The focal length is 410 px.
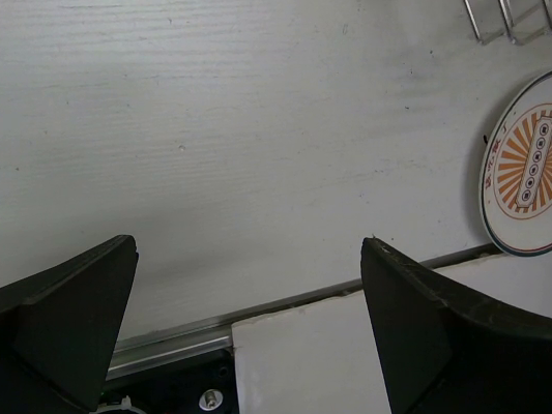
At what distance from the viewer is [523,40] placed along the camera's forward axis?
35.3 centimetres

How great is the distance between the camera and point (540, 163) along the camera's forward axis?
0.395 m

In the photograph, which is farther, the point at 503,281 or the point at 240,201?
the point at 503,281

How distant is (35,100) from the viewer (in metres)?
0.229

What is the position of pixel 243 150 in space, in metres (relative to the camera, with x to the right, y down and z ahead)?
(-0.023, -0.040, 0.285)

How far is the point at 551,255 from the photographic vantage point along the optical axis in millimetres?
440

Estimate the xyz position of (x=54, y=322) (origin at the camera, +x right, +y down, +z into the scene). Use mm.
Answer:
(-51, 27, 91)

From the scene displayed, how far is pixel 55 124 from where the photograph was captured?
9.28 inches

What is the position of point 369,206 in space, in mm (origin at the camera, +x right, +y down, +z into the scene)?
(77, -1, 339)

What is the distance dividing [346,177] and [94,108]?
188 mm

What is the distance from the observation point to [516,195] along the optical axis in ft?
1.298

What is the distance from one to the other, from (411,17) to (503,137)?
144 millimetres

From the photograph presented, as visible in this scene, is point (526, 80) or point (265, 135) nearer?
point (265, 135)

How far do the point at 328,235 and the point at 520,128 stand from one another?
0.677ft

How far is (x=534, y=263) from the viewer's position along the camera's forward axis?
0.433 m

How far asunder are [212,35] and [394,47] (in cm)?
13.9

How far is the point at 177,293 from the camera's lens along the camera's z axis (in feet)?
0.971

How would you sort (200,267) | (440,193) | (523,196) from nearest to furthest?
1. (200,267)
2. (440,193)
3. (523,196)

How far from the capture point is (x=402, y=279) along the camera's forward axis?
0.106 metres

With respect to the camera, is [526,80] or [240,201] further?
[526,80]

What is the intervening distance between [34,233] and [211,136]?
0.421 feet

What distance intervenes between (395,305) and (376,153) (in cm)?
23.1

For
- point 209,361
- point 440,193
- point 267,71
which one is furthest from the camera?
point 440,193
